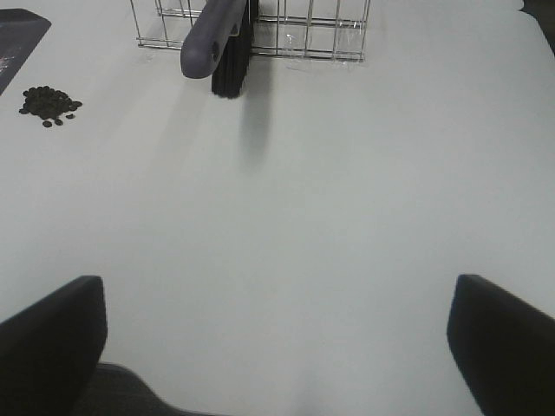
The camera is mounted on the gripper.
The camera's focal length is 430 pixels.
[request] Looking at this photo, what's the depth of point column 261, row 194?
A: 43 centimetres
B: 64 centimetres
C: 29 centimetres
D: 20 centimetres
[reply] A
[request] Looking at this photo, what's the depth of point column 395, row 89?
A: 31 centimetres
B: 53 centimetres
C: 93 centimetres
[reply] B
[request] Looking at this photo, what's the depth of the beans at column 48, row 104?
A: 108 centimetres
B: 51 centimetres
C: 36 centimetres
D: 74 centimetres
[reply] B
[request] Looking at this photo, what's the depth of point column 366, row 178?
A: 26 centimetres
B: 45 centimetres
[reply] B
